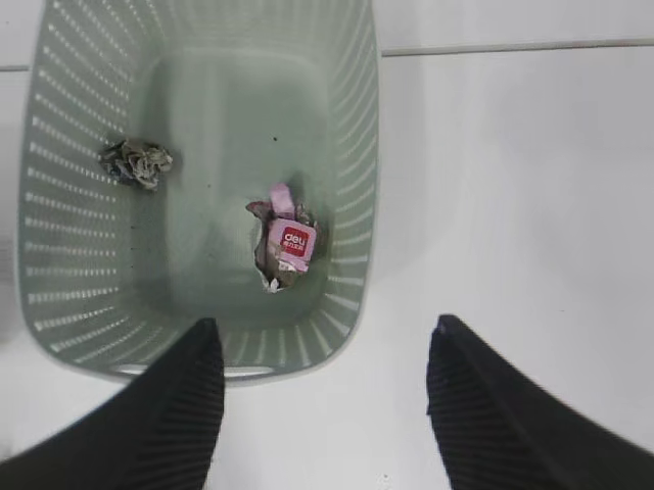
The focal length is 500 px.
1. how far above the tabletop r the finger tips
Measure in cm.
~18.5 centimetres
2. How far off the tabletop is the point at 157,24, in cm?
~2.3 centimetres
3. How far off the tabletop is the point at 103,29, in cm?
~5.0 centimetres
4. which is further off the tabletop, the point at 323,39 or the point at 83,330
the point at 83,330
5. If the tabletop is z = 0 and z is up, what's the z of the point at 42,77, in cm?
~8.5 centimetres
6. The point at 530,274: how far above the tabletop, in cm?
~0.0 centimetres
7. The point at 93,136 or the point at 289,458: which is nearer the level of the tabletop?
the point at 289,458
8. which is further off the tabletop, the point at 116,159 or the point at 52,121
the point at 52,121
